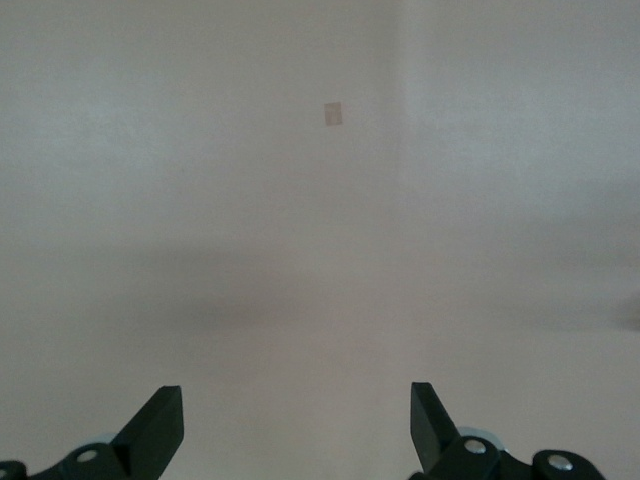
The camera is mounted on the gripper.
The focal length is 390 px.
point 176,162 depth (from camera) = 56.9 cm.
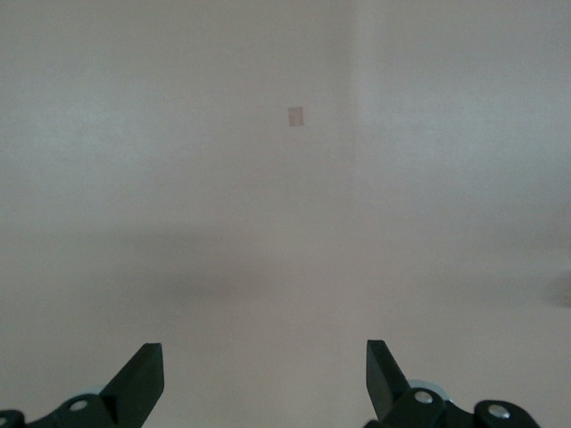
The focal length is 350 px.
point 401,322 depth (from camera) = 59.3 cm.
